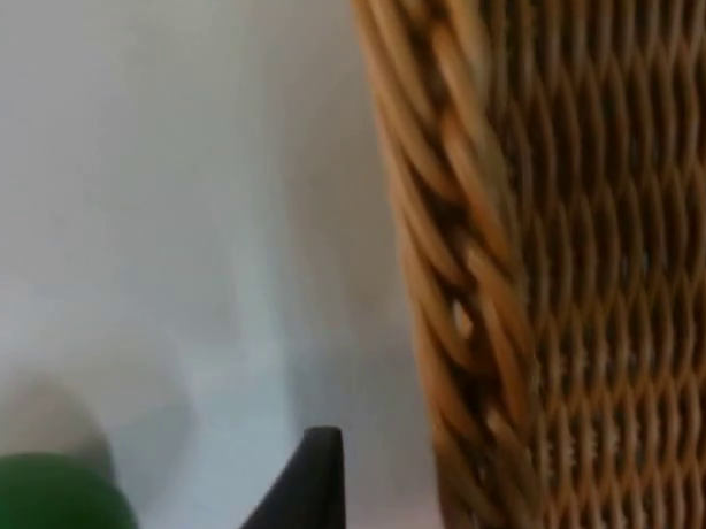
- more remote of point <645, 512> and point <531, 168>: point <645, 512>
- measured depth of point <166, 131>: 14.5 cm
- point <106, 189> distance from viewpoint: 14.4 cm
